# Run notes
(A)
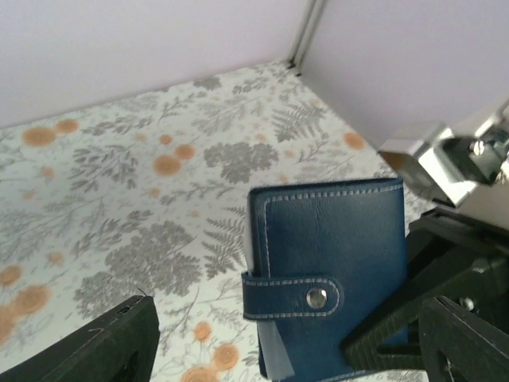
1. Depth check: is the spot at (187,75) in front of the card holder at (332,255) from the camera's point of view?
no
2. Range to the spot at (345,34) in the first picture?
about 706 mm
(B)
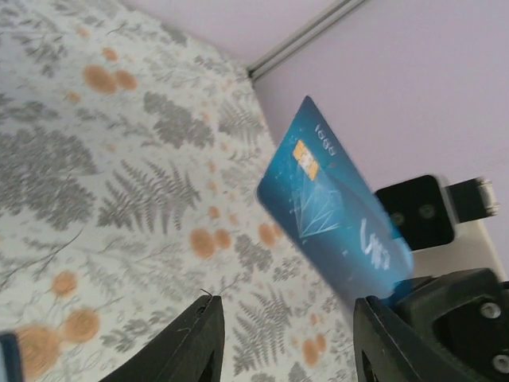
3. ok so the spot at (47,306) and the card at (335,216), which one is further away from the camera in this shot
the spot at (47,306)
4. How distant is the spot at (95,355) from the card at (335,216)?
about 289 mm
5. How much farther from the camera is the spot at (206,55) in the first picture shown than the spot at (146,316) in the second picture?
299 mm
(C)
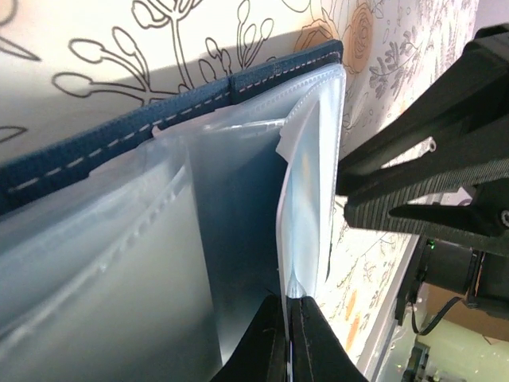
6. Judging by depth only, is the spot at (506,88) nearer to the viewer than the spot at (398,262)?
yes
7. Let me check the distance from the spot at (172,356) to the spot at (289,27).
about 86 mm
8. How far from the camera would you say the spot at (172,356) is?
about 77 mm
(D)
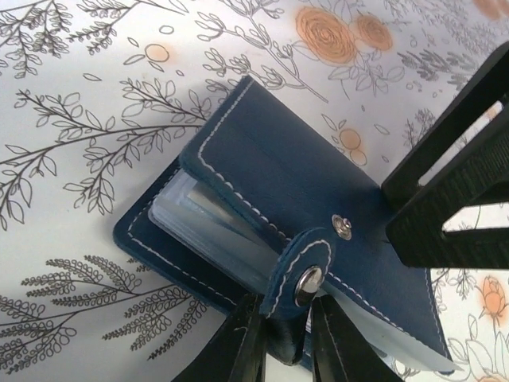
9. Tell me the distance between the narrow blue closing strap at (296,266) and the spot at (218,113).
about 48 mm
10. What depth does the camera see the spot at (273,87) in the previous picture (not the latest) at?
about 87 mm
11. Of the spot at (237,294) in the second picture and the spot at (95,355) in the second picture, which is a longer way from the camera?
the spot at (237,294) in the second picture
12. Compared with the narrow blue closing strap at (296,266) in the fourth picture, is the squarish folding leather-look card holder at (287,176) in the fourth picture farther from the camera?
yes
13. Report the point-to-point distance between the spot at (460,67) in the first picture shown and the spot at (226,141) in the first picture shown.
about 423 mm
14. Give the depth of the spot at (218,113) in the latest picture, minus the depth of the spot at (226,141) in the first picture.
-500 mm
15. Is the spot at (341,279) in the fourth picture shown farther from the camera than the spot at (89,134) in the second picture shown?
no
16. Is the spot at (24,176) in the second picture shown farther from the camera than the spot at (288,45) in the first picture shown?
no
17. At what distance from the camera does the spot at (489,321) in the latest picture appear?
about 155 mm
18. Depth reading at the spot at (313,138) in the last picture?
about 129 mm
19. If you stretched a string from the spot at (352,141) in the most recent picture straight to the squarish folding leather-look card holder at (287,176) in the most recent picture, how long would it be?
about 76 mm
